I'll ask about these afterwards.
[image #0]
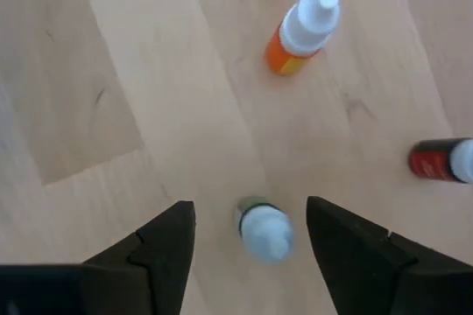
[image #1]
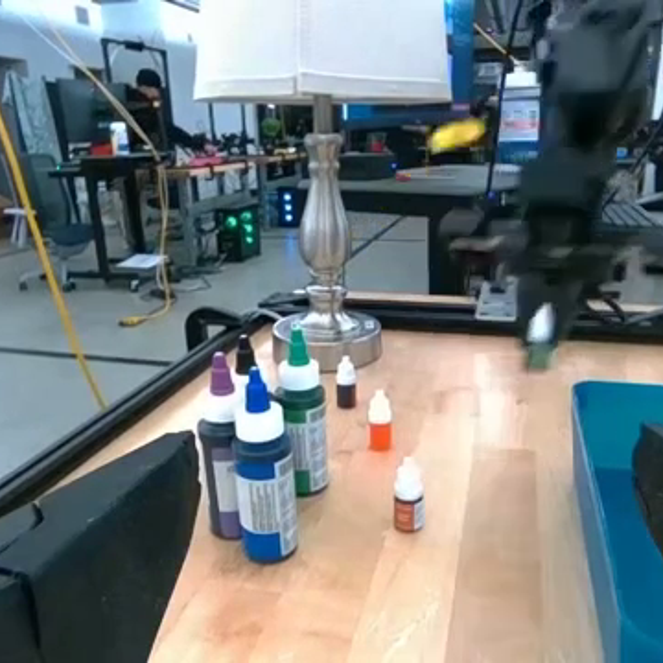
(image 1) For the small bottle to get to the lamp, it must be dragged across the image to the left.
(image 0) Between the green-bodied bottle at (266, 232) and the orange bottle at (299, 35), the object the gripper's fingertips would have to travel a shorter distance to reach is the green-bodied bottle.
